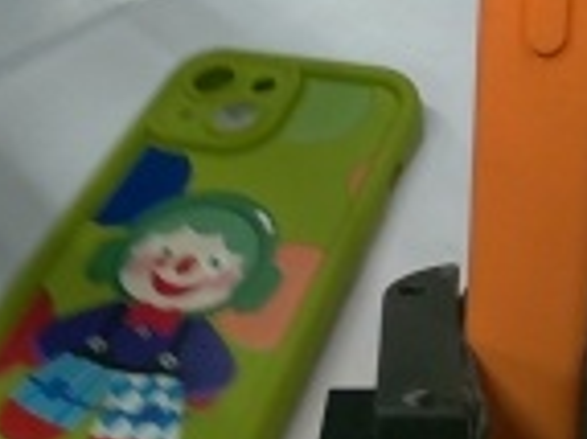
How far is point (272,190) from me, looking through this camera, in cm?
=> 22.5 cm
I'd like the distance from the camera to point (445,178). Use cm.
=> 23.3 cm
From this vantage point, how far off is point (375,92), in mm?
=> 245 mm
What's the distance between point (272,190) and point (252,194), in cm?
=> 0.5 cm
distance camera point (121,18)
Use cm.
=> 31.5 cm
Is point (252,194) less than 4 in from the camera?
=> nope
